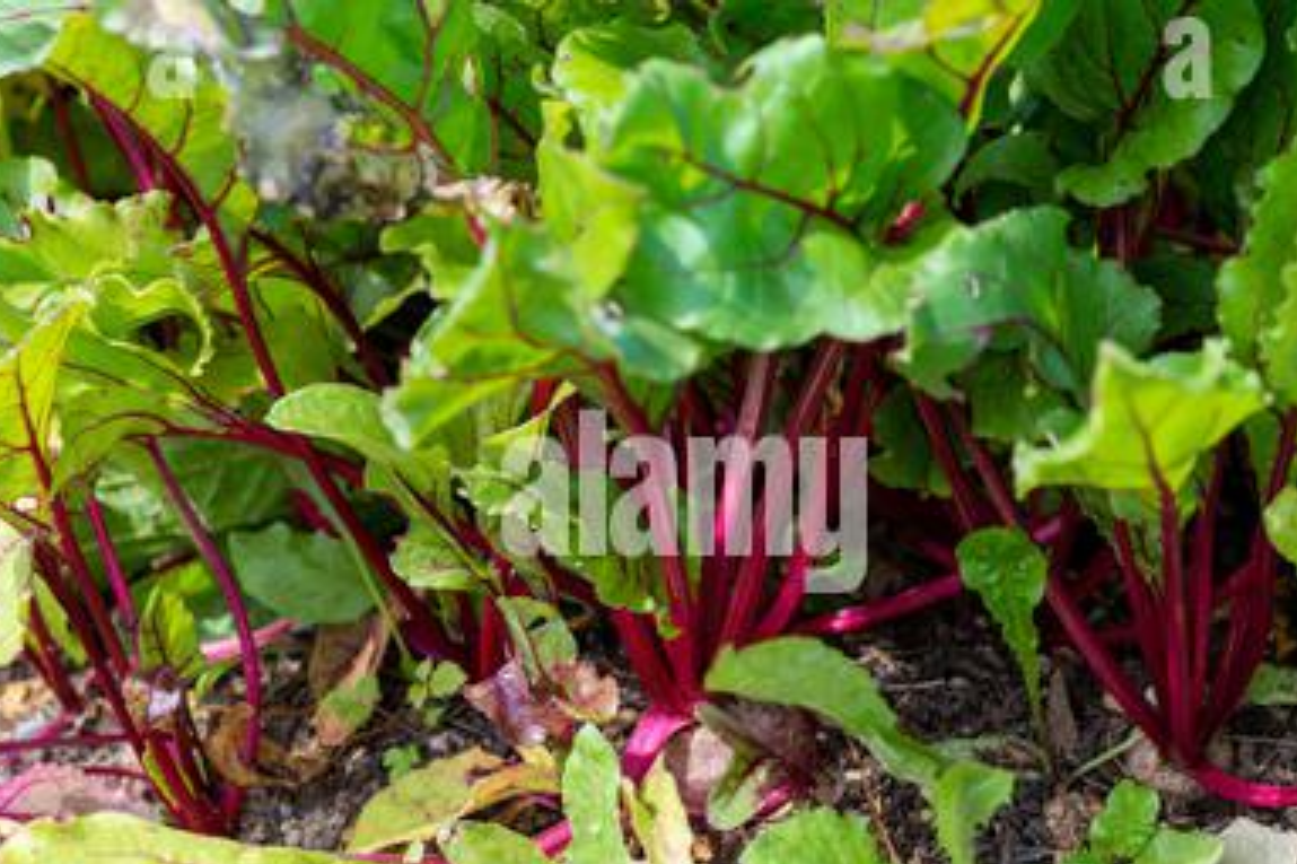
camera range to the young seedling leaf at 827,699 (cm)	105
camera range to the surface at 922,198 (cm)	99
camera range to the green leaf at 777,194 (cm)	95
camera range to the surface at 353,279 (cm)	120
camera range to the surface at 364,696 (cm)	119
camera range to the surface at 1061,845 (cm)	109
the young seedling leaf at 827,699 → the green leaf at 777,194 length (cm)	20
